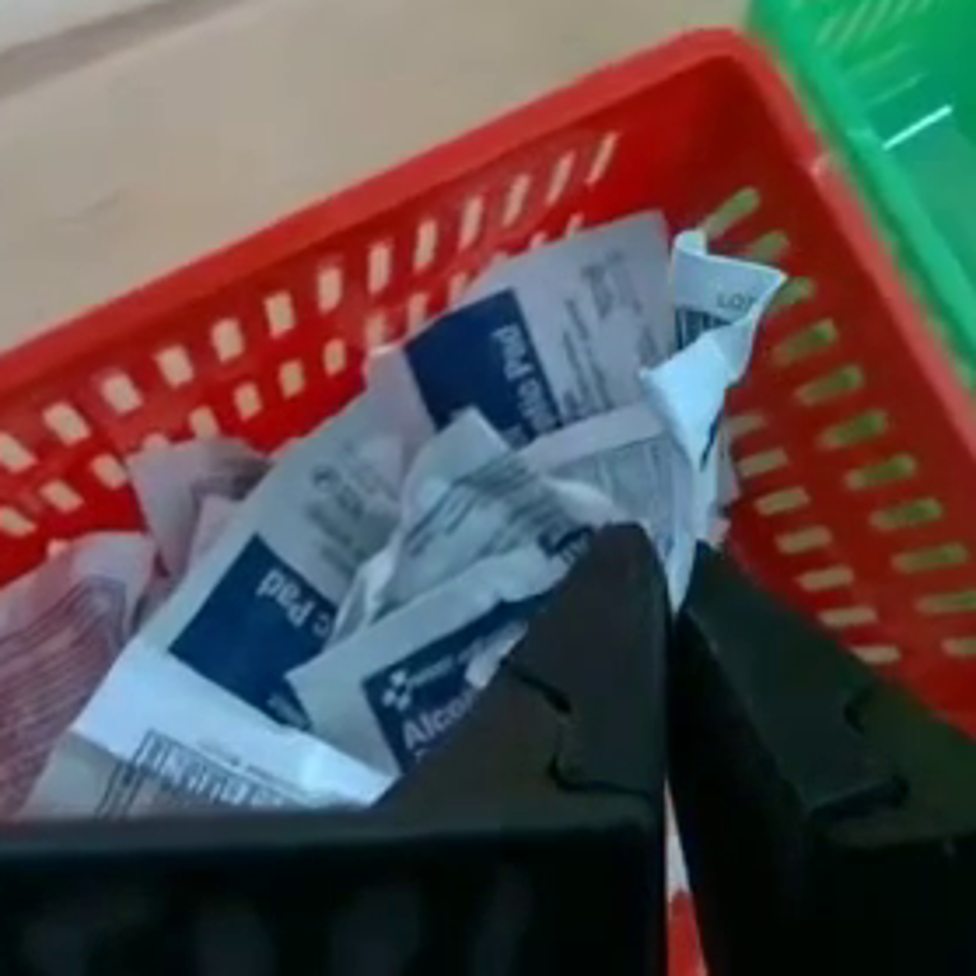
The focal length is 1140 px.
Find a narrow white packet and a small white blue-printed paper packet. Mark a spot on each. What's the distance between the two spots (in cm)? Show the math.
Narrow white packet: pixel (1, 669), depth ≈ 15.2 cm
Small white blue-printed paper packet: pixel (243, 624), depth ≈ 13.7 cm
Gap in the image plane ≈ 3.8 cm
Depth gap = 15.2 − 13.7 = 1.5 cm
Straight-line distance = √(gap in the image plane² + depth gap²) = √(3.8² + 1.5²) = 4.1 cm
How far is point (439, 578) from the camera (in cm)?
14.2
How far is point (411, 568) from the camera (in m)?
0.143
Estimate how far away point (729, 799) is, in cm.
7.8
